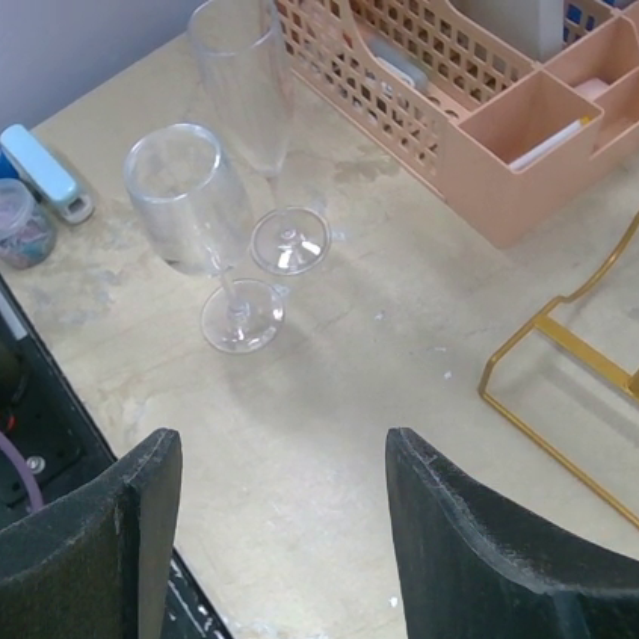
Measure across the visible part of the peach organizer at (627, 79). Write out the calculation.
Real size ~ 15.5 cm
Opposite edges: (500, 41), (500, 245)
Apparent size = 245 - 41 = 204 px
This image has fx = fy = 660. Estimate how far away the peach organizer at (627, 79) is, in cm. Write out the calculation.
Distance from the camera = focal length * real size / apparent size = 660 * 15.5 / 204 = 50.1 cm
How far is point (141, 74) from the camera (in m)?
0.68
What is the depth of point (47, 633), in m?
0.07
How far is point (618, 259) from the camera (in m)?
0.50
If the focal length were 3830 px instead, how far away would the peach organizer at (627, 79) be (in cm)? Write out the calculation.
Distance from the camera = focal length * real size / apparent size = 3830 * 15.5 / 204 = 291.0 cm
